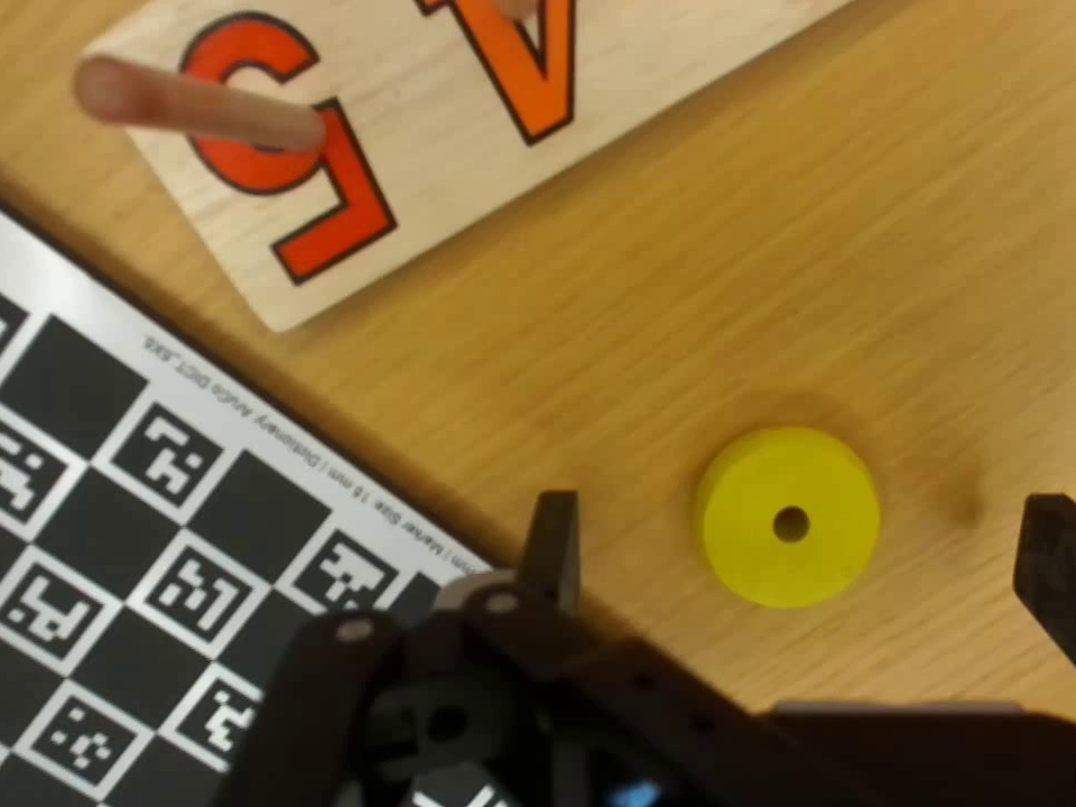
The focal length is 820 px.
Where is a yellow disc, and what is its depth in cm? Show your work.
Location: (789, 576)
Edge pixels: (695, 517), (880, 517)
Span in pixels = 880 - 695 = 185 px
Physical span ≈ 3.6 cm
Distance from the camera = focal length × physical span / span in pixels = 820 × 3.6 / 185 = 16.0 cm
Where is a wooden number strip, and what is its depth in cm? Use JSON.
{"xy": [429, 146], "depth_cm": 13.6}
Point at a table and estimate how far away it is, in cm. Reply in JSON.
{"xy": [1047, 280], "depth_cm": 15.6}
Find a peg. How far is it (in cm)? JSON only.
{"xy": [194, 108], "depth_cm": 9.6}
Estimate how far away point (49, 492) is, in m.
0.154
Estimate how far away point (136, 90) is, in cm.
8.5
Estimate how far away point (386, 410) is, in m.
0.160
